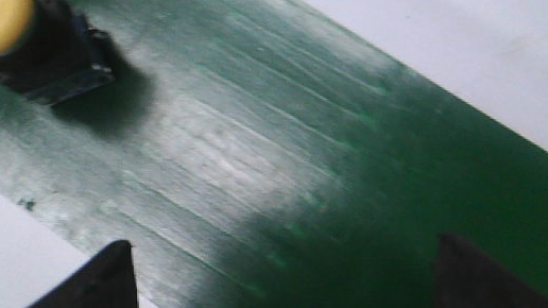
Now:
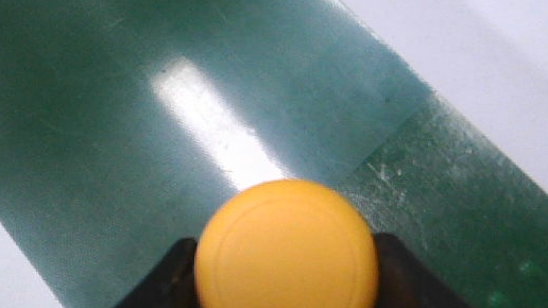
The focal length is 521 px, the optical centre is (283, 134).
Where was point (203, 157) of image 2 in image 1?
hidden
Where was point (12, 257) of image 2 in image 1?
out of view
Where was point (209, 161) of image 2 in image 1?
hidden
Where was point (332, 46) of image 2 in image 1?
out of view
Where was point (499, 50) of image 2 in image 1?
out of view
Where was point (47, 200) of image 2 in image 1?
out of view
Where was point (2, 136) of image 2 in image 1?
out of view
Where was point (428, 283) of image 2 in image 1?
on the gripper
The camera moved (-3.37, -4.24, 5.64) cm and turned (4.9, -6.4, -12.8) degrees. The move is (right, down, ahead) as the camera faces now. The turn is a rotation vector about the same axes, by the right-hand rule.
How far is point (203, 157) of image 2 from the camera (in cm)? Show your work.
Match in image 1: hidden, so can't triangulate
Depth by eye ≈ 19.3 cm
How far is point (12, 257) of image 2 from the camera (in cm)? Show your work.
Match in image 1: out of view, so can't triangulate
Depth by eye ≈ 26.1 cm
